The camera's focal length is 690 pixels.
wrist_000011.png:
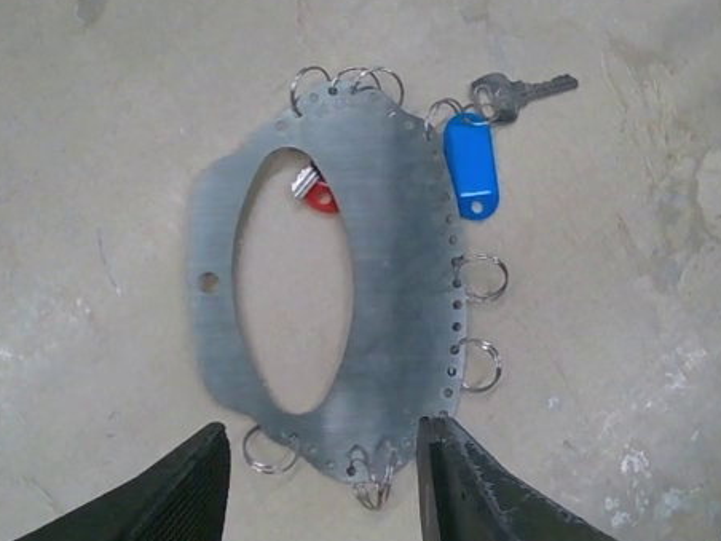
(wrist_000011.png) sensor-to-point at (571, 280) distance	31.0 centimeters
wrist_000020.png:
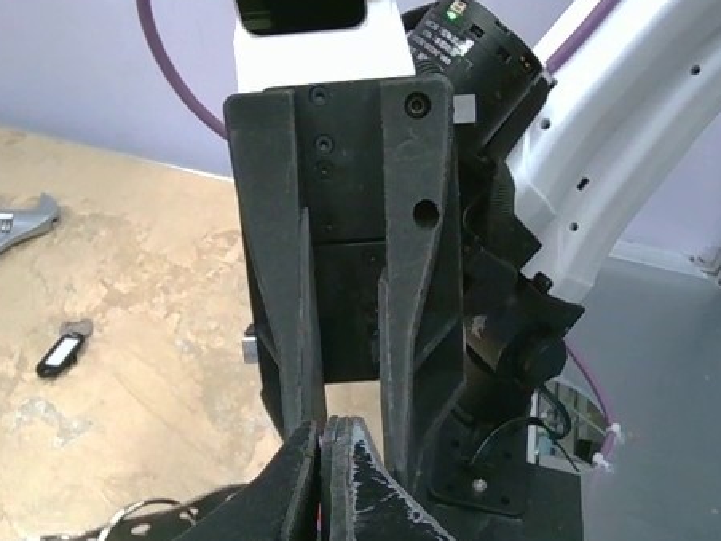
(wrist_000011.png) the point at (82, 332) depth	29.2 centimeters
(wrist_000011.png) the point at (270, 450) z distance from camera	28.6 centimeters
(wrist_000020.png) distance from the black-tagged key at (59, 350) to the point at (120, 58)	37.1 centimeters
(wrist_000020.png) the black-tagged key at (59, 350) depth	53.4 centimeters
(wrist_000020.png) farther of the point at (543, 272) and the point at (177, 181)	the point at (177, 181)
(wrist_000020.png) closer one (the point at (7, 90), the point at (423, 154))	the point at (423, 154)
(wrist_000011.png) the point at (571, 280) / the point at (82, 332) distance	21.6 centimeters
